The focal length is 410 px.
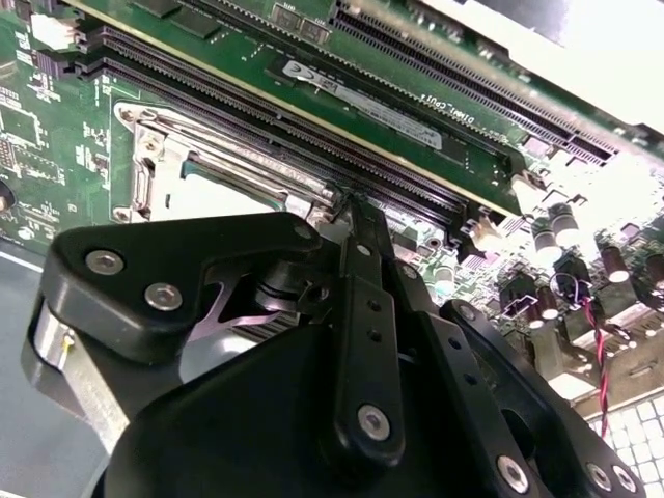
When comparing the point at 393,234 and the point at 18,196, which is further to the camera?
the point at 18,196

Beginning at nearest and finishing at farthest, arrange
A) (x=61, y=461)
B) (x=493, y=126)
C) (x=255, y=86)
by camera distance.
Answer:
(x=255, y=86), (x=493, y=126), (x=61, y=461)

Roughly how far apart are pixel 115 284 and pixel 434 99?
10.2 centimetres

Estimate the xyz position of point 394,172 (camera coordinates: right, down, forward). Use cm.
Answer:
(2.2, -2.5, 14.2)

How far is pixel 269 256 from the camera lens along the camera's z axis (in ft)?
0.34

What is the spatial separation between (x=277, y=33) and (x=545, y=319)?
145 mm

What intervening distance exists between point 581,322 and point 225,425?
15.5 cm

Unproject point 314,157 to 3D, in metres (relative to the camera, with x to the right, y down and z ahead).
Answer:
(-0.006, -0.031, 0.145)

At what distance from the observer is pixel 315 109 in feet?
0.34

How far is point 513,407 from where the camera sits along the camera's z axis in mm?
101

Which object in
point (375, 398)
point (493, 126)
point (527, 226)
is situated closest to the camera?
point (375, 398)

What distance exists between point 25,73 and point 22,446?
0.16m

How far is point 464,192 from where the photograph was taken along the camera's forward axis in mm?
108

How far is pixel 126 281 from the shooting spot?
0.07 meters

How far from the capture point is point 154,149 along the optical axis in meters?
0.15

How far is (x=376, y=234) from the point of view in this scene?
0.450 ft

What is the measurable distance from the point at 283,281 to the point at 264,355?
0.03m

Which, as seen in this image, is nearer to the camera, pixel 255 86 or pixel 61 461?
pixel 255 86

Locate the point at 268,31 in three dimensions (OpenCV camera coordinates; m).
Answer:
(-0.018, -0.062, 0.119)

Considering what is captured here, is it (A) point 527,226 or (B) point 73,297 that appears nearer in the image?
(B) point 73,297

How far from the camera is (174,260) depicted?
0.08 metres

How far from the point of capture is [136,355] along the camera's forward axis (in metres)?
0.07

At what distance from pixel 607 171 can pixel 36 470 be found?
251 millimetres
